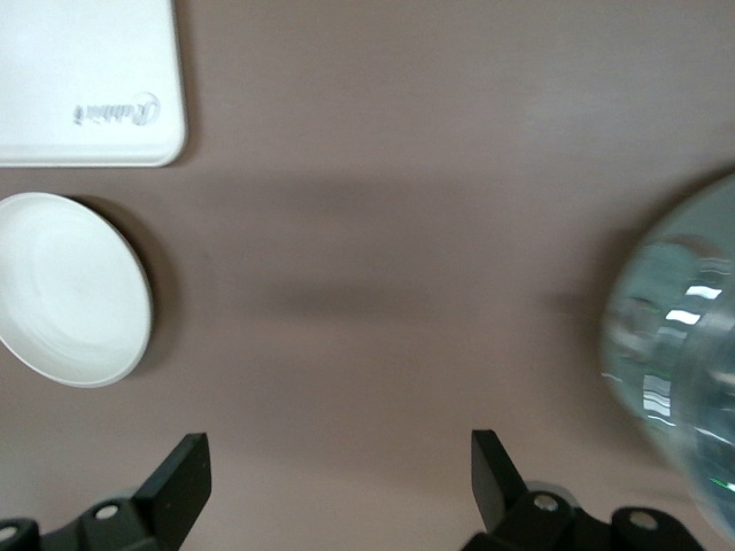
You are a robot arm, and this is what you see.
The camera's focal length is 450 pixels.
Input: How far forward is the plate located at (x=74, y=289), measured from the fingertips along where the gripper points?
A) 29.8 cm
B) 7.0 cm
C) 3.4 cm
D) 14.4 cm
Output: A
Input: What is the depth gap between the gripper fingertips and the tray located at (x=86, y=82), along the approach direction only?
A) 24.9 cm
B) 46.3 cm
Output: A
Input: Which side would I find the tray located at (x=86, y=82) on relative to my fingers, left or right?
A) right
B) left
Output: B
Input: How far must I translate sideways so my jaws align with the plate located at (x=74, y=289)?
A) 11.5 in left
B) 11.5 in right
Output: A
